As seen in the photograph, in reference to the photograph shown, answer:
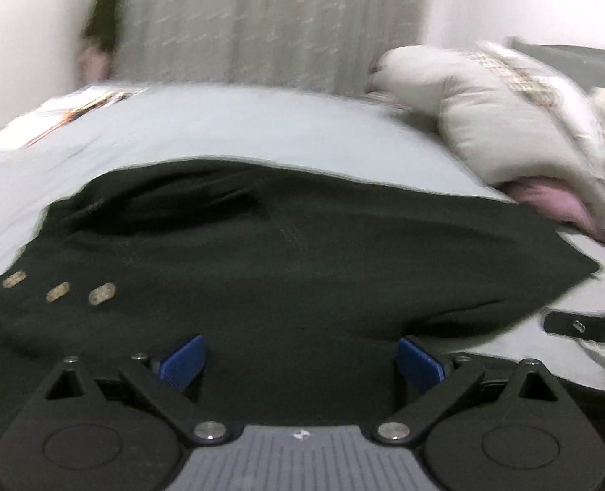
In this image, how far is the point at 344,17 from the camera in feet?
5.860

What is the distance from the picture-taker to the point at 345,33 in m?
1.856

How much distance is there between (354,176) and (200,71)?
2.035 meters

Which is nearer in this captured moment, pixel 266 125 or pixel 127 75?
pixel 266 125

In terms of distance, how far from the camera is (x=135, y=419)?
2.15 inches

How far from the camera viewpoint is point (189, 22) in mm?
1696

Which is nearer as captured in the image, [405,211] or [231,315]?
[231,315]

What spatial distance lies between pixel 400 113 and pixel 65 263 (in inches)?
50.78

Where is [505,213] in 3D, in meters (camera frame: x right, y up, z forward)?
(0.316, 0.055, 0.412)

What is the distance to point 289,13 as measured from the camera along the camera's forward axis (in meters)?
1.744

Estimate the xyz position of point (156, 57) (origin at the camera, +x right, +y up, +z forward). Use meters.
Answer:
(-1.052, 1.394, 1.801)

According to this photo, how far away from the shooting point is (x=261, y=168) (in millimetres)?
279

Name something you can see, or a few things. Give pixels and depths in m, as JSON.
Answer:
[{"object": "black garment", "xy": [281, 259], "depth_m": 0.226}]

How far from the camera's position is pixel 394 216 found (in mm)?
294

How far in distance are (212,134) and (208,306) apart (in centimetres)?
44.0

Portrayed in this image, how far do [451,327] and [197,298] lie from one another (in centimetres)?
17.4

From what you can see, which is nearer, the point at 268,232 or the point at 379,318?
the point at 379,318

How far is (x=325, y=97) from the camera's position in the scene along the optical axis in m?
1.151
